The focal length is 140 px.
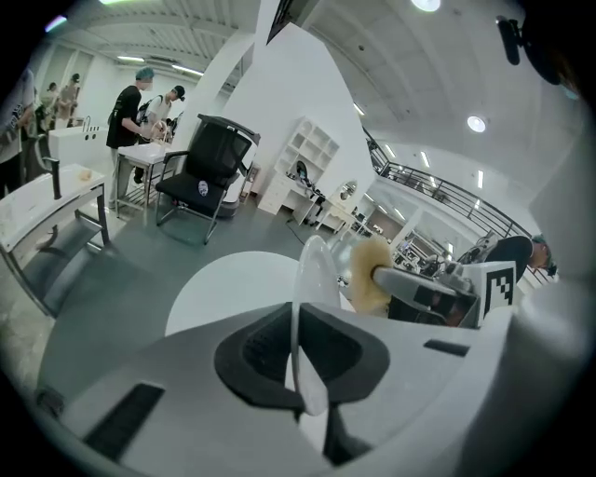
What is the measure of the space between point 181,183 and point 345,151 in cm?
322.8

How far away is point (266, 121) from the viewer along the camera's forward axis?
2.111 meters

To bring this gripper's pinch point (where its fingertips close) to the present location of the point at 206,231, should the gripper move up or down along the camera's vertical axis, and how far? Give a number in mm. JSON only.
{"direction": "up", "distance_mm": 88}

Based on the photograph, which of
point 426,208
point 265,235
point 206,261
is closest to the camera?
point 206,261

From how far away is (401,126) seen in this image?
4568mm

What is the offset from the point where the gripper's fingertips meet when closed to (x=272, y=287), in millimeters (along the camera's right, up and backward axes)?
(-70, -81, -233)

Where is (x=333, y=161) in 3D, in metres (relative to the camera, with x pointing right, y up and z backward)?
(0.848, 1.668, -2.924)

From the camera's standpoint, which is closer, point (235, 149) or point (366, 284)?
point (366, 284)

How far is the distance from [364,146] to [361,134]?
31.5 centimetres

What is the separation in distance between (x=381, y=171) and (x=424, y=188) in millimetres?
2103

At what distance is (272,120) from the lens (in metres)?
2.124

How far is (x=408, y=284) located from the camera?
0.421ft

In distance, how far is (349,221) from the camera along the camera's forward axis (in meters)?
3.697

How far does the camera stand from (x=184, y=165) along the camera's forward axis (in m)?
1.048

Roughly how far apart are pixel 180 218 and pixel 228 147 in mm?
860

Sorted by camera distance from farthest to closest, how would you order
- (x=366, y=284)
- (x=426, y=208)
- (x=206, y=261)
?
(x=426, y=208), (x=206, y=261), (x=366, y=284)

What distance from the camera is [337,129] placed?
2509mm

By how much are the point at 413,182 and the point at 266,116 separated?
18.432 ft

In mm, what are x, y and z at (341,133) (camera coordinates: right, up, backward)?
(975, 2208, -2594)

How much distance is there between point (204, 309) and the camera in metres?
0.207

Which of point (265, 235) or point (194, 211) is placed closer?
point (194, 211)

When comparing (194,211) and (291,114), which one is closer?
(194,211)

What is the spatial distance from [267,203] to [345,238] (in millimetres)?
2770

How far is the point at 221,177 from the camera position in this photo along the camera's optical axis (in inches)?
45.34

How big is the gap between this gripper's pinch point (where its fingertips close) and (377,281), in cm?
10.2

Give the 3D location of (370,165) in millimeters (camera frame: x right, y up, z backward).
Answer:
(1983, 1876, -3304)

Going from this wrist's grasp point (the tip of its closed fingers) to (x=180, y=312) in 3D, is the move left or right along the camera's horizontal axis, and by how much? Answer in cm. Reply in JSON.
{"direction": "left", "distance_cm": 20.0}
